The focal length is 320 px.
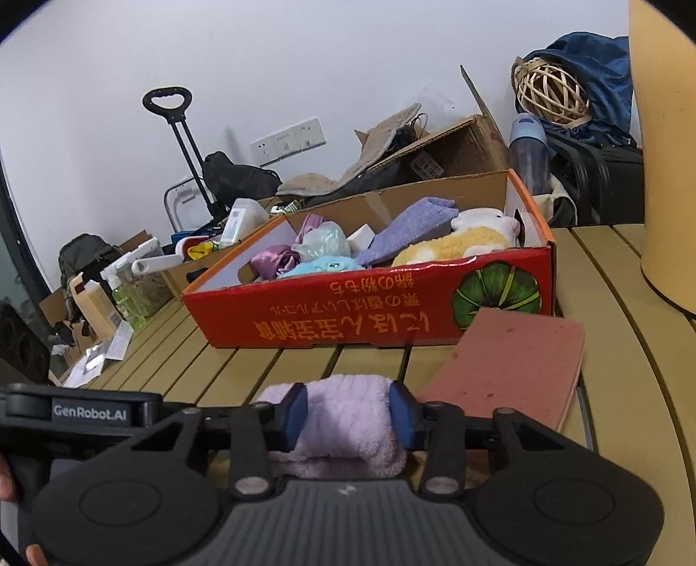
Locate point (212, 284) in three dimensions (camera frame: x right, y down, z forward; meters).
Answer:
(-0.148, -0.033, 0.329)

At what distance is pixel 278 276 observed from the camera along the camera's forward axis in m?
0.359

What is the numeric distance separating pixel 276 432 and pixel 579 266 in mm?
290

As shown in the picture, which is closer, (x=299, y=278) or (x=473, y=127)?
(x=299, y=278)

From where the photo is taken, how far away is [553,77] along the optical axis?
1.493 ft

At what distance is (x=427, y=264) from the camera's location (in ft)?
0.616

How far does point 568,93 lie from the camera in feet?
1.518

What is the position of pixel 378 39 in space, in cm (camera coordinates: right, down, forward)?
(8.0, -75.3, 64.9)

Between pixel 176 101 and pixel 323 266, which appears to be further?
pixel 176 101

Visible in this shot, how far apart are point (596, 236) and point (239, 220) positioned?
1.515 feet

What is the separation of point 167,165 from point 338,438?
4.406 ft

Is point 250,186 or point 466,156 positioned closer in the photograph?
point 466,156

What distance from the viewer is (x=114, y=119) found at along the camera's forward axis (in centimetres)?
96.1

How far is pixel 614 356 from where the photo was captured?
0.153 metres

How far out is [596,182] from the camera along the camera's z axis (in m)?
0.276

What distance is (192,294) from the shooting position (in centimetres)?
28.5

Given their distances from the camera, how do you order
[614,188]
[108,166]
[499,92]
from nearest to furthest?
[614,188] → [499,92] → [108,166]

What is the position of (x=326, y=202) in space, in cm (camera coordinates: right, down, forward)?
(-3.4, -16.9, 47.2)

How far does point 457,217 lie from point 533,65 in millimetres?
614

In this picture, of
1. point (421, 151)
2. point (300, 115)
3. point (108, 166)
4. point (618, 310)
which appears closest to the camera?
point (618, 310)

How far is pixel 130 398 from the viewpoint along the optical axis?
9.9cm

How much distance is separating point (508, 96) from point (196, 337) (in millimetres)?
903

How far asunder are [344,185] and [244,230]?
0.162 metres
